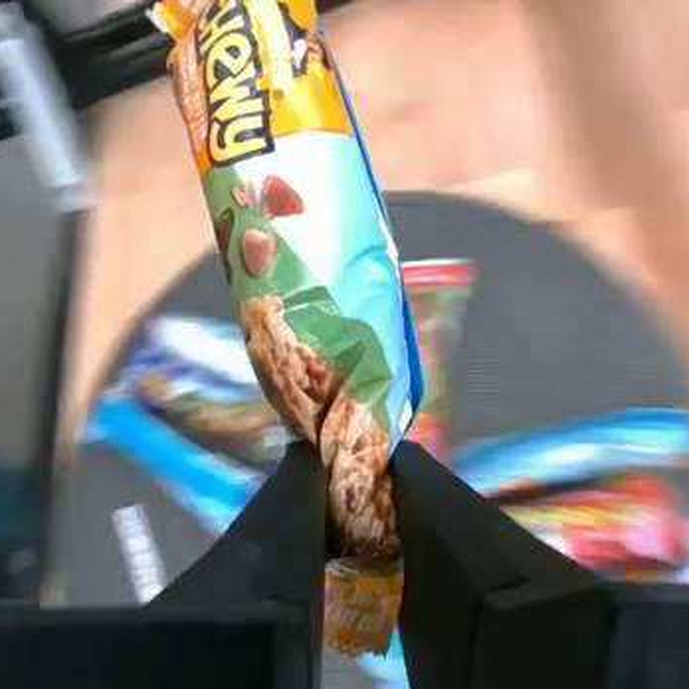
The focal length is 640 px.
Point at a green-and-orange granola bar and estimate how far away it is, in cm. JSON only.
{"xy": [294, 250], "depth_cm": 10.2}
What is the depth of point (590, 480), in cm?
27.9
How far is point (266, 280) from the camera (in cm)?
10.2
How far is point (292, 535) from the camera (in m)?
0.07
